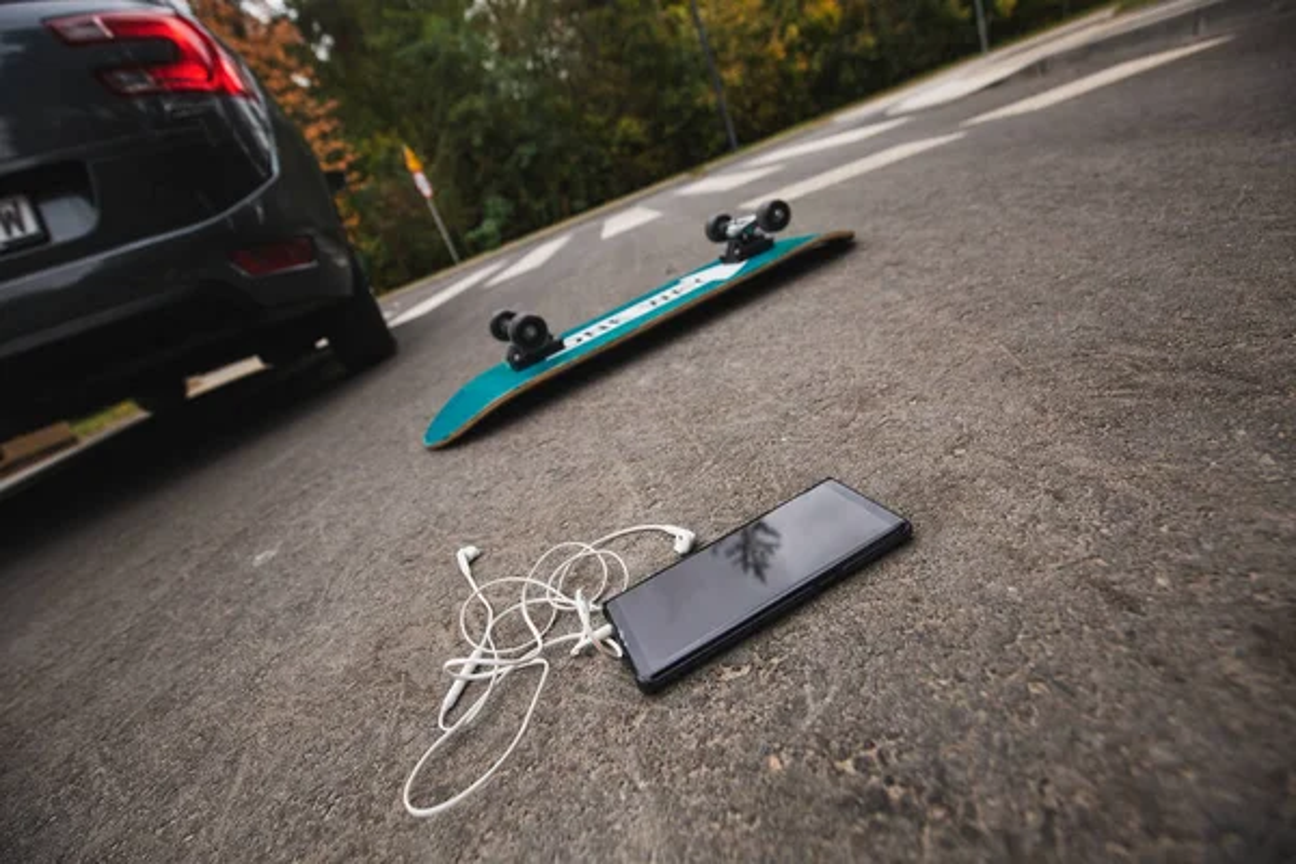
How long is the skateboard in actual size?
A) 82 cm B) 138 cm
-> A
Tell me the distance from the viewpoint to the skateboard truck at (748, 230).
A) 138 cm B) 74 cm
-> A
